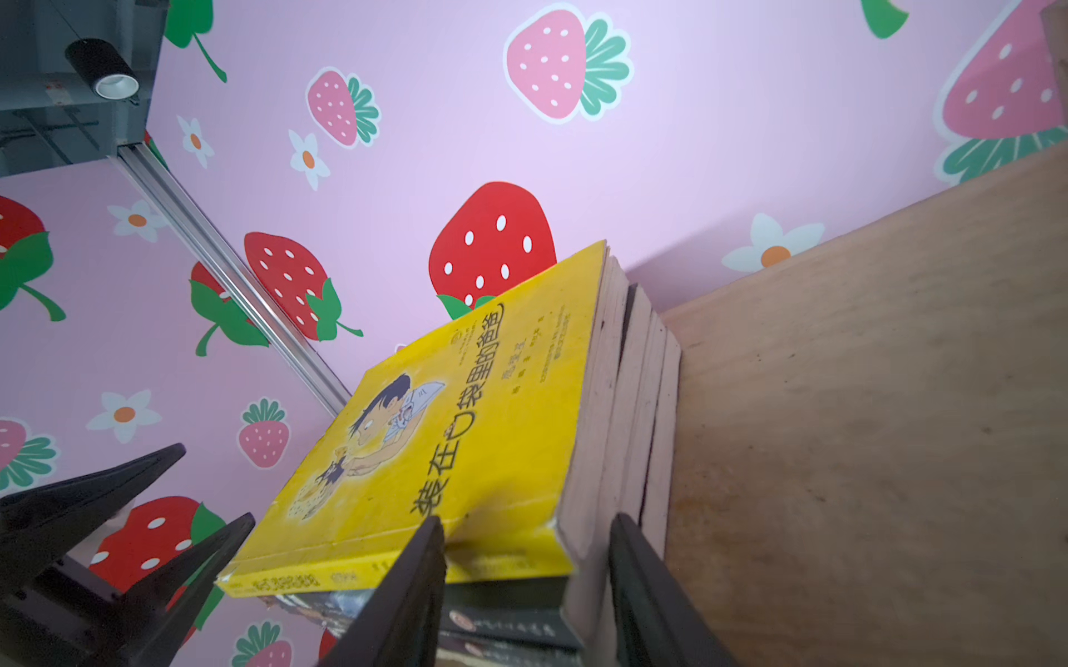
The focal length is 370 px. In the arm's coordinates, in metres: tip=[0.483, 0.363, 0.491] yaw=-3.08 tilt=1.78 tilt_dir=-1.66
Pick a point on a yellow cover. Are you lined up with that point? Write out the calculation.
Yellow cover: pixel (463, 415)
Spot straight below the gripper: (530, 540)
Error right in the image ≈ -0.015 m
Error up in the image ≈ 0.048 m
Image right, in the arm's axes = (cos(yaw), sin(yaw)) = (cos(-3.08), sin(-3.08)) = (-0.998, -0.062)
Image up, in the arm's axes = (-sin(yaw), cos(yaw)) = (0.062, -0.998)
Move = error right × image right + error up × image up = -0.015 × (-0.998, -0.062) + 0.048 × (0.062, -0.998) = (0.018, -0.047) m
New position = tip + move = (0.483, 0.363) + (0.018, -0.047) = (0.501, 0.316) m
Distance to move = √(0.018² + (-0.047)²) = 0.050 m
Lined up (within 0.02 m)? 0.050 ≥ 0.02, so no
